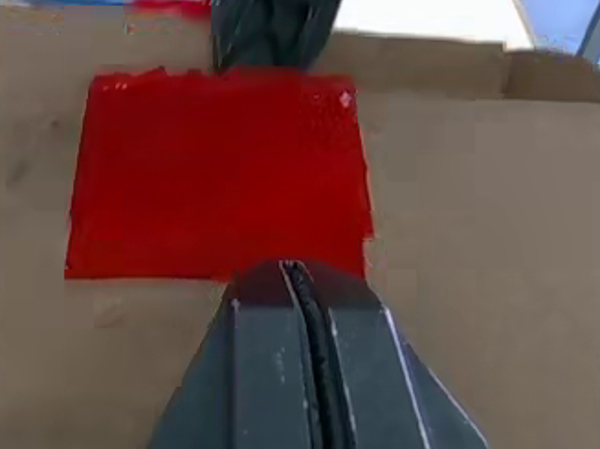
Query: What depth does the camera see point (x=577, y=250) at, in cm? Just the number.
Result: 12.6
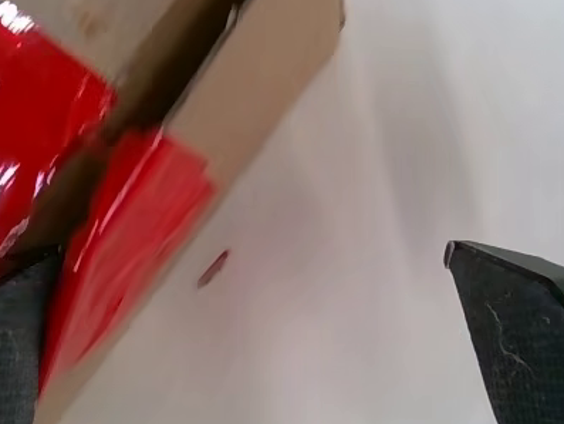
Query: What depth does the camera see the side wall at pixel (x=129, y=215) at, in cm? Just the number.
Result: 9.2
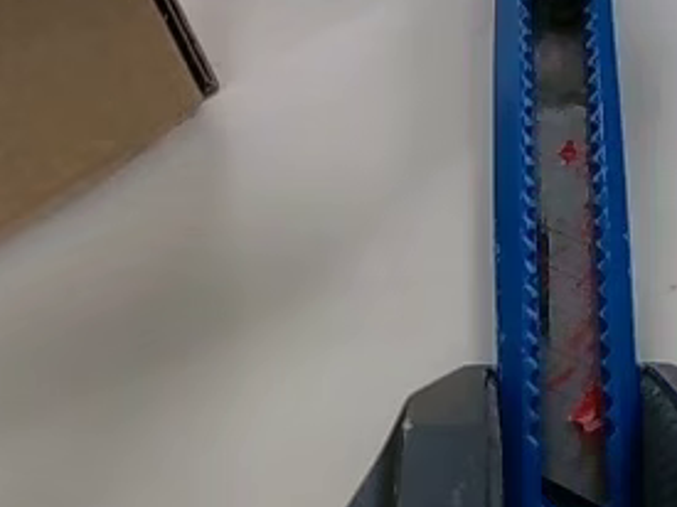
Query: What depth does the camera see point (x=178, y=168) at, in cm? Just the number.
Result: 13.0
